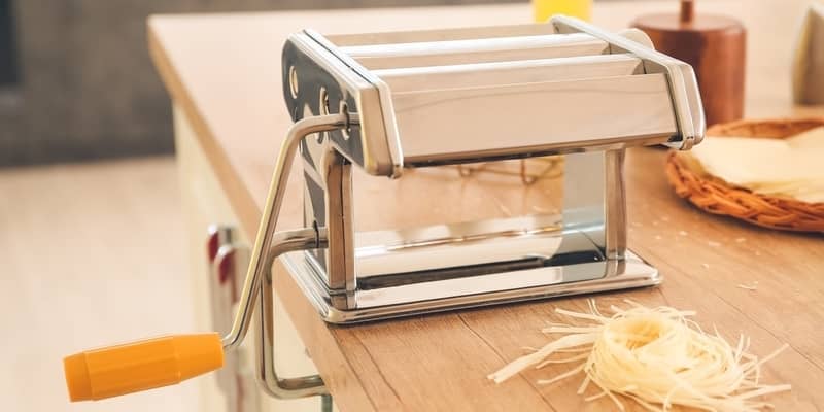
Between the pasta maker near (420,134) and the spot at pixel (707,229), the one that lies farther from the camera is the spot at pixel (707,229).
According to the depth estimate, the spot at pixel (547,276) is 102 cm from the camera.
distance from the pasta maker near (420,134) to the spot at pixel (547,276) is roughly 16 cm
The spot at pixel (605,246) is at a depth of 104 cm.
